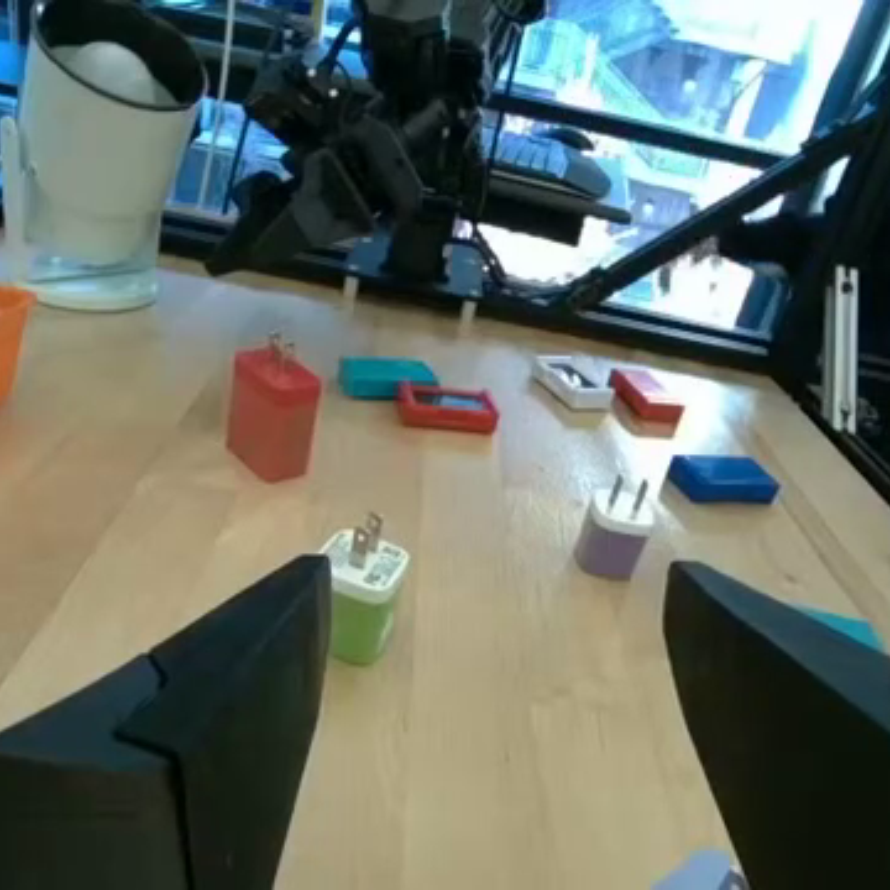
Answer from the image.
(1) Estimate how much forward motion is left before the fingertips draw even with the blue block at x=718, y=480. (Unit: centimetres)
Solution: 36.9
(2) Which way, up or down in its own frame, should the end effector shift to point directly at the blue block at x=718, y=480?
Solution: down
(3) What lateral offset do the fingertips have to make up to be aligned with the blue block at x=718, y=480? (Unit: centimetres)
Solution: 17.5 right
